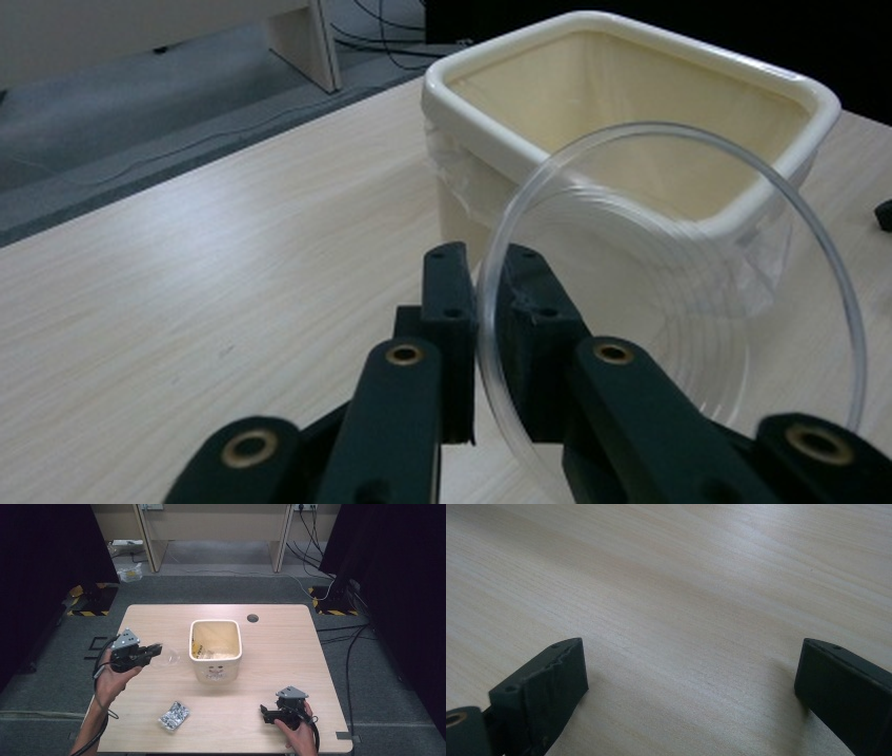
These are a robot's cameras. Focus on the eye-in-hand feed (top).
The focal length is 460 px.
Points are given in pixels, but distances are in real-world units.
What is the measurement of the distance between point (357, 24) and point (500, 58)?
2200mm

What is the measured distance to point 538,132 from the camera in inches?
12.51

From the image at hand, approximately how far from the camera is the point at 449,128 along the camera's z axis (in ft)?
0.693

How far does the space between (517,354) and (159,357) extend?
11.33 inches

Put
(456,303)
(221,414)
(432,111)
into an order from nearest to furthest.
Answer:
(456,303) < (432,111) < (221,414)

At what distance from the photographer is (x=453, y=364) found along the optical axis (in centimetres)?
8.1

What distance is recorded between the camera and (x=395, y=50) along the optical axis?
203.5cm

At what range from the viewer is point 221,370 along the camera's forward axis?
28.4 centimetres

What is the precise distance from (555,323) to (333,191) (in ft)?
1.135

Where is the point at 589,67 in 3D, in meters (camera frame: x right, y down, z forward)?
(0.095, -0.123, 0.303)

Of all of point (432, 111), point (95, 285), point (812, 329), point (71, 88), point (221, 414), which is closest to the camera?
point (432, 111)

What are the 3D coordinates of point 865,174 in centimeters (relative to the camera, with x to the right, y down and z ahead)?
(37.4, -6.9, 40.8)

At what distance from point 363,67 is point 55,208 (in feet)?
3.970

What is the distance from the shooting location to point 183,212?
0.381m

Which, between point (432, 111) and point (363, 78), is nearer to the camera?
point (432, 111)

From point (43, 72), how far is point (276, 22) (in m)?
0.914

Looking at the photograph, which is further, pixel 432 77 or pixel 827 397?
pixel 827 397

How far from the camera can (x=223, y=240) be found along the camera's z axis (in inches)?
14.13

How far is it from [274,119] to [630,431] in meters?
1.850

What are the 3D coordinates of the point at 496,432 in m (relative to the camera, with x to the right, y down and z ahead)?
(0.029, 0.102, 0.258)

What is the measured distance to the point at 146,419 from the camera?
262mm

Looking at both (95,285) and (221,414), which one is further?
(95,285)

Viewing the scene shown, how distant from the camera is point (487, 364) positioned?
8.7 cm
